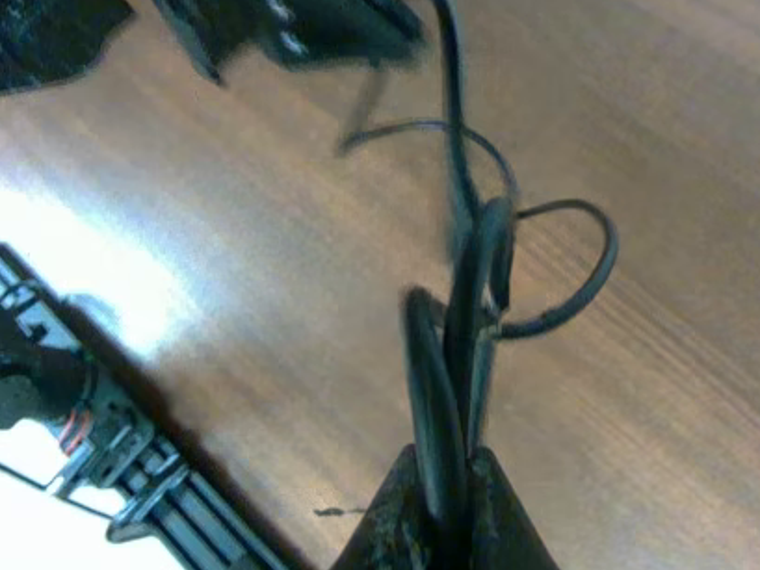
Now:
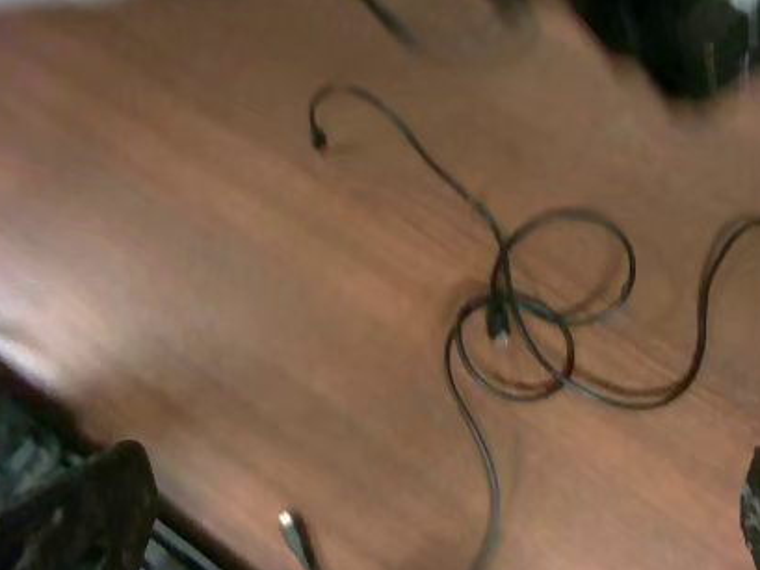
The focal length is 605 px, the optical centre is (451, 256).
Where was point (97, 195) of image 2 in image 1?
[199, 175]
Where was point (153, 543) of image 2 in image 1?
[233, 541]
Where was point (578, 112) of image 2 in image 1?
[715, 124]
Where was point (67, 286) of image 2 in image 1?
[167, 267]
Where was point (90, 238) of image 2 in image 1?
[190, 219]
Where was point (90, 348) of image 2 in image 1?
[181, 330]
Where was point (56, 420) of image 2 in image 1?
[151, 402]
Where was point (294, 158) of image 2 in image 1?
[401, 155]
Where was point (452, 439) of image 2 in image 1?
[537, 477]
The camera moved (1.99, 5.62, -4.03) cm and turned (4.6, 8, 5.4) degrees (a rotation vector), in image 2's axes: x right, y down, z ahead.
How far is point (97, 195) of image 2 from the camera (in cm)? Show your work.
Match in image 1: (199, 175)
Lens distortion: small
With the camera's turn undone = (199, 175) rotated by (-4.6, -8, -5.4) degrees = (90, 250)
Parallax in y = 250 - 195 = 55 px
Pixels from centre = 250 - 256 = -6 px
Depth = (focal length * move down - pixels from centre * move ahead) / parallax = (605 * 5.62 - (-6) * (-4.03)) / 55 = (3400.1 - 24.18) / 55 = 3375.92 / 55 = 61.4 cm
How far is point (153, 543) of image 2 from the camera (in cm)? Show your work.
Match in image 1: (233, 541)
Lens distortion: small
With the camera's turn undone = (233, 541) rotated by (-4.6, -8, -5.4) degrees = (153, 649)
Parallax in y = 649 - 543 = 106 px
Pixels from centre = 649 - 256 = 393 px
Depth = (focal length * move down - pixels from centre * move ahead) / parallax = (605 * 5.62 - 393 * (-4.03)) / 106 = (3400.1 - (-1583.79)) / 106 = 4983.89 / 106 = 47.0 cm
